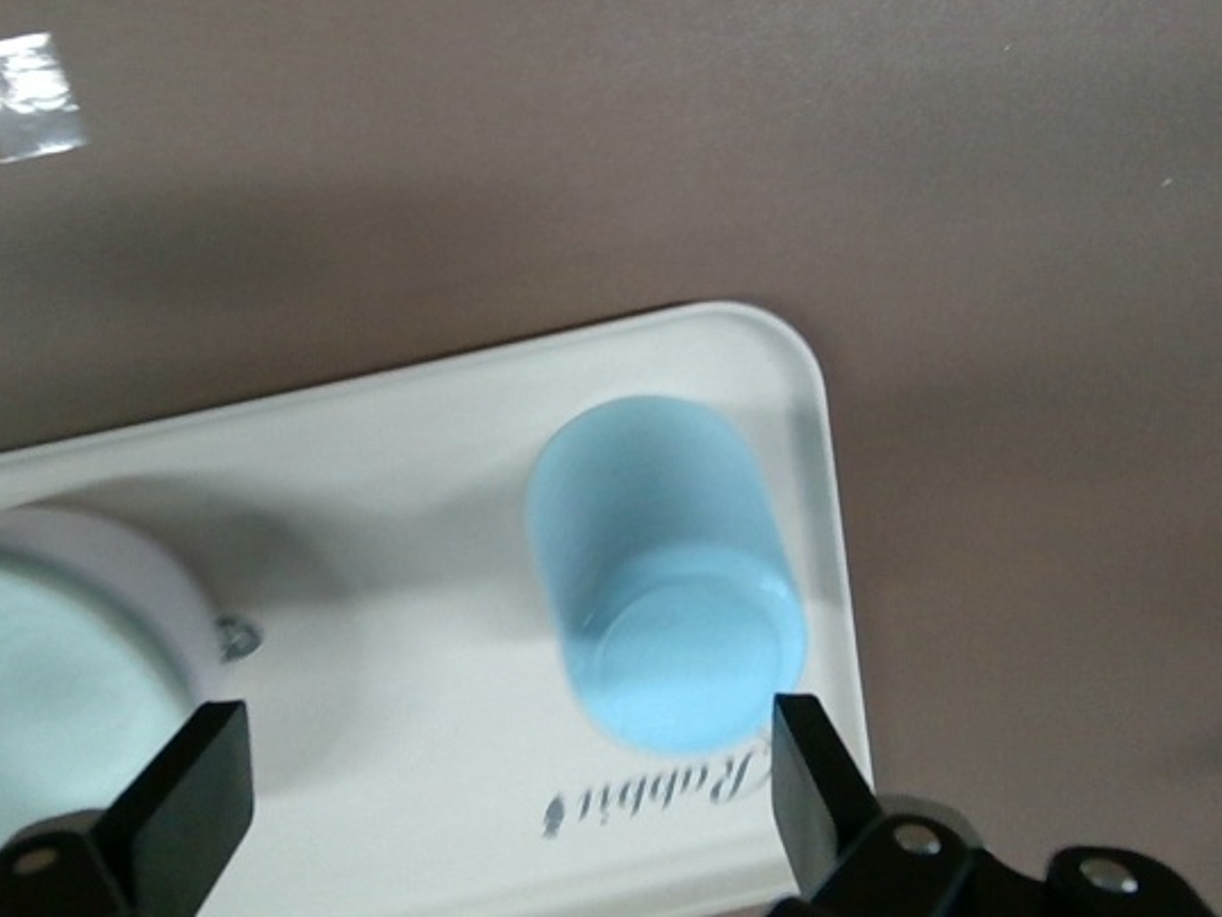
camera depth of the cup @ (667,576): 8 in.
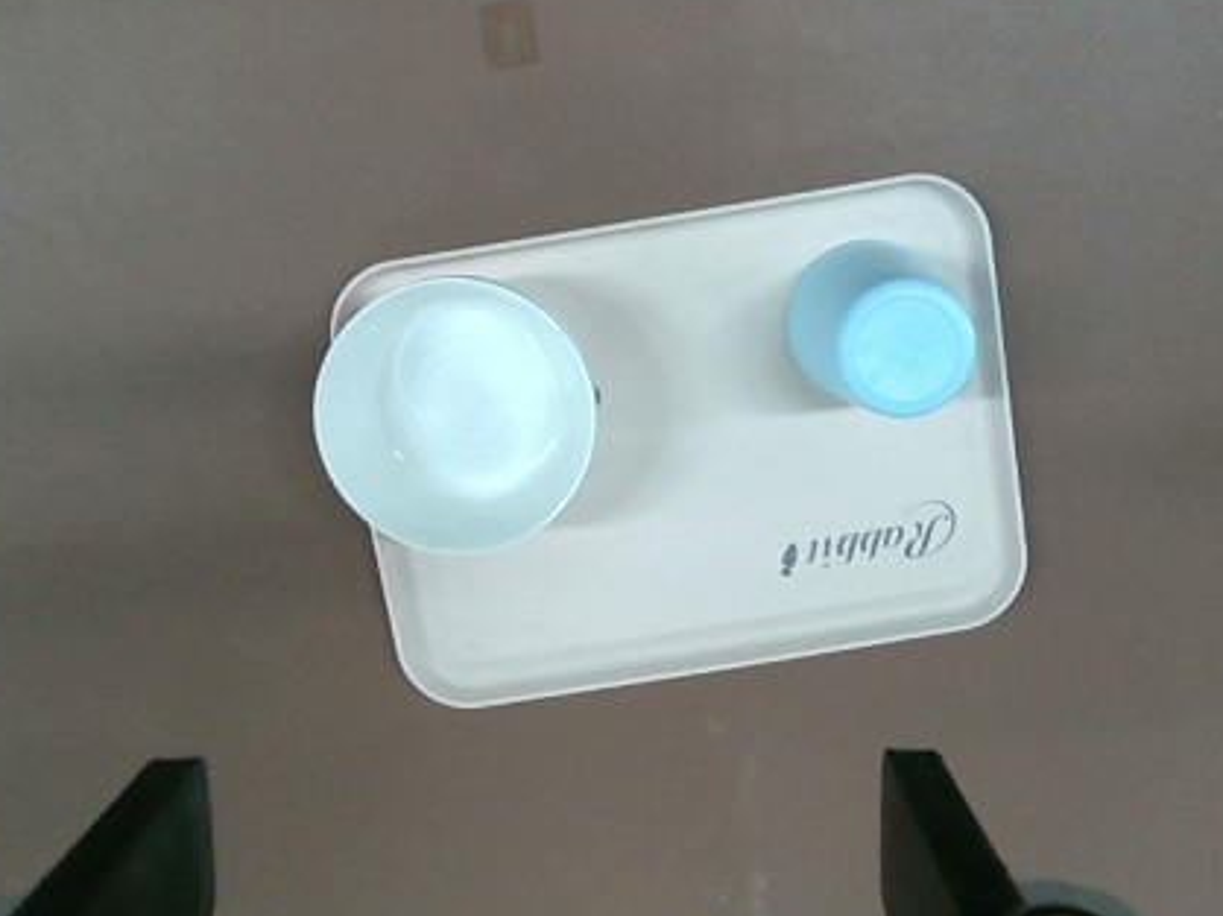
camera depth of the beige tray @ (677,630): 22 in.
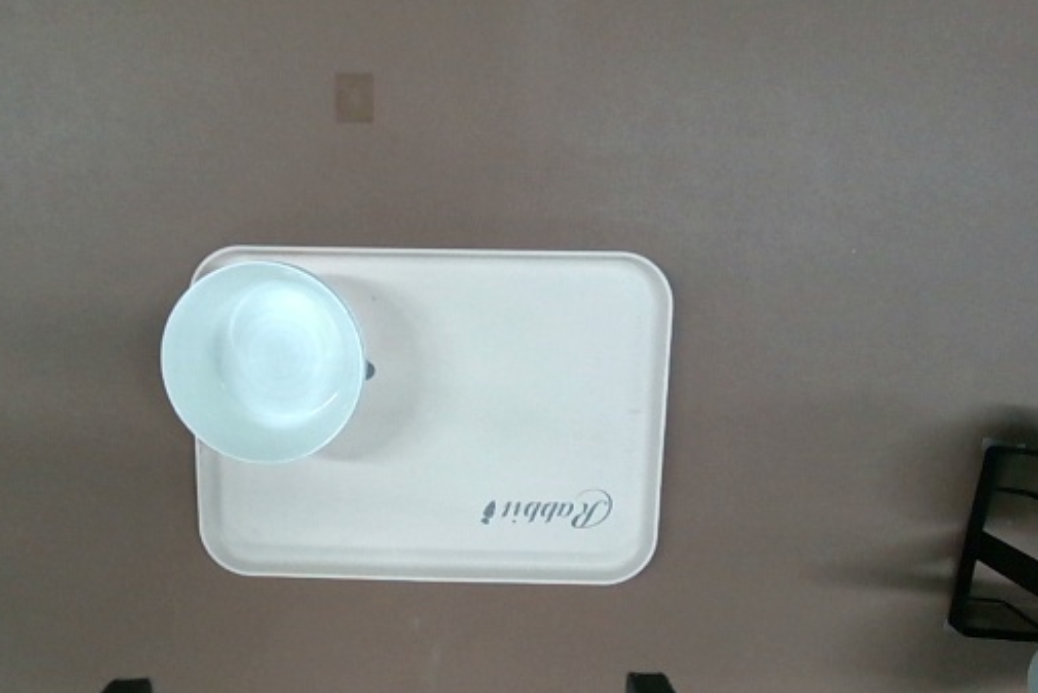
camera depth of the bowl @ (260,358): 20 in.
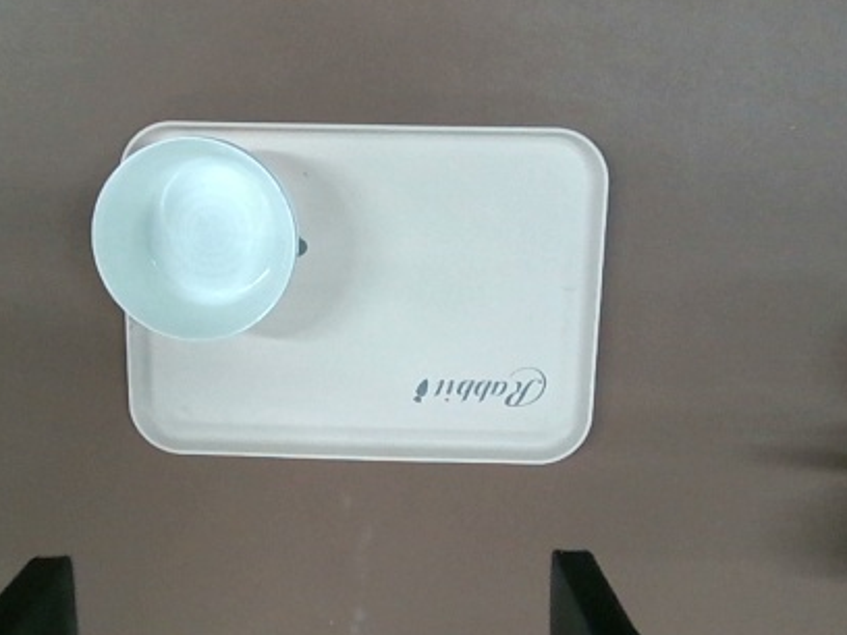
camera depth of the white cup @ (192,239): 20 in.
